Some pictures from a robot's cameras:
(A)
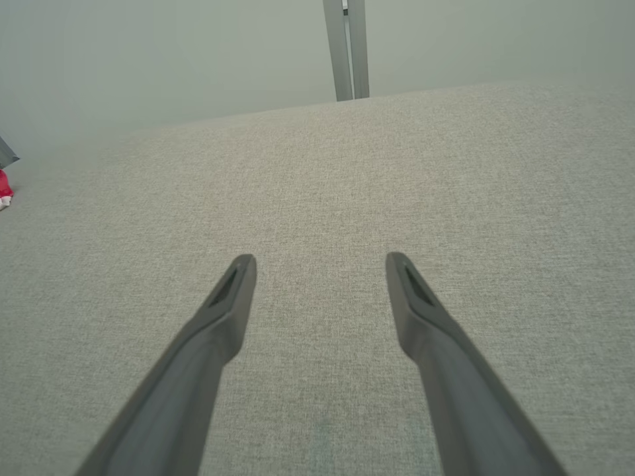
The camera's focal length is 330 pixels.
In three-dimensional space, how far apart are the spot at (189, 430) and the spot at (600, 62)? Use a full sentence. As the crow flies, the spot at (189, 430) to the spot at (600, 62) is 89.1 cm.
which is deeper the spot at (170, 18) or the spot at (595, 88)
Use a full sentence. Checking the spot at (170, 18) against the spot at (595, 88), the farther from the camera turns out to be the spot at (170, 18).
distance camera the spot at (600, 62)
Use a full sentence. From the viewpoint of this photo, the spot at (600, 62) is 62.4 cm away.
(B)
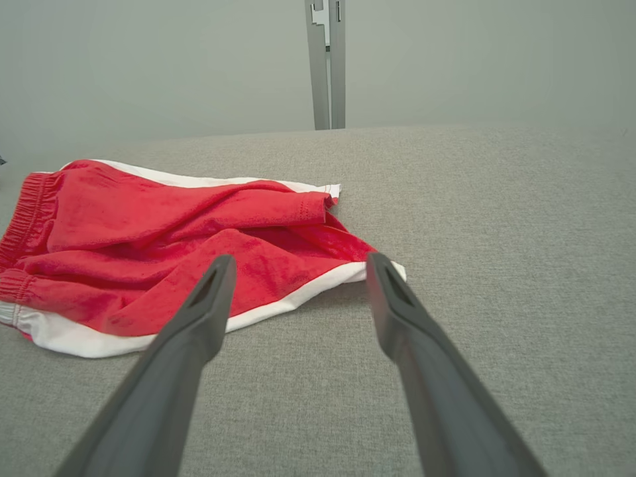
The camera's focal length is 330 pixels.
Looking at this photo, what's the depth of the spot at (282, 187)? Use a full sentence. In camera coordinates, the spot at (282, 187) has a depth of 31.1 cm.
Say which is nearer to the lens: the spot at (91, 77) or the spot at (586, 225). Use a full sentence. Measured from the camera, the closer of the spot at (91, 77) and the spot at (586, 225) is the spot at (586, 225).
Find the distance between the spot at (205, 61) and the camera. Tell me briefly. The depth at the spot at (205, 61) is 71.2 cm.
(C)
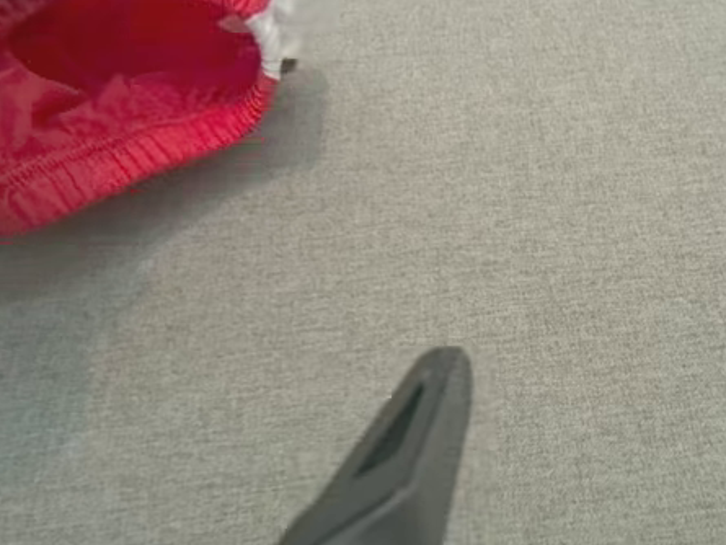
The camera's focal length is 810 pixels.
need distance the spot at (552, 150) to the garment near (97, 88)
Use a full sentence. The direct distance between the spot at (552, 150) and the garment near (97, 88) works out to 14.8 cm.
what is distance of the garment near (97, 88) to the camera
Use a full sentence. The distance from the camera to the garment near (97, 88) is 29.0 cm.
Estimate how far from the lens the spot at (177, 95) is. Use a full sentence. The distance from the camera to the spot at (177, 95) is 29.2 cm.
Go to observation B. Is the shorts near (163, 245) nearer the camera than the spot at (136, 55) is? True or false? true
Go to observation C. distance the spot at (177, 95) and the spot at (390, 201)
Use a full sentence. The segment joining the spot at (177, 95) and the spot at (390, 201) has a length of 7.6 cm.
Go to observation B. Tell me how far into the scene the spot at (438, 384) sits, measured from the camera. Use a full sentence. From where the picture was taken, the spot at (438, 384) is about 6.8 cm away.
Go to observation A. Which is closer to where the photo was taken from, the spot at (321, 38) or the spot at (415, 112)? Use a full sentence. The spot at (321, 38) and the spot at (415, 112) differ in depth, and the closer of them is the spot at (415, 112).
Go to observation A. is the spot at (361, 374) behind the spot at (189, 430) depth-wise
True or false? true
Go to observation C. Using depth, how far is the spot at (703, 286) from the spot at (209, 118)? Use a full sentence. From the spot at (703, 286) to the spot at (209, 118) it is 16.9 cm.
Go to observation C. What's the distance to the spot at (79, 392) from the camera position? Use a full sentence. From where the picture was taken, the spot at (79, 392) is about 25.6 cm away.
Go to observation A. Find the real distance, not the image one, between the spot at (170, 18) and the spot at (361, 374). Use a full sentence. The direct distance between the spot at (170, 18) and the spot at (361, 374) works out to 77.1 cm.
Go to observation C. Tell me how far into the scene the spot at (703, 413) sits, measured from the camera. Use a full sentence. The z-distance from the camera to the spot at (703, 413) is 20.3 cm.
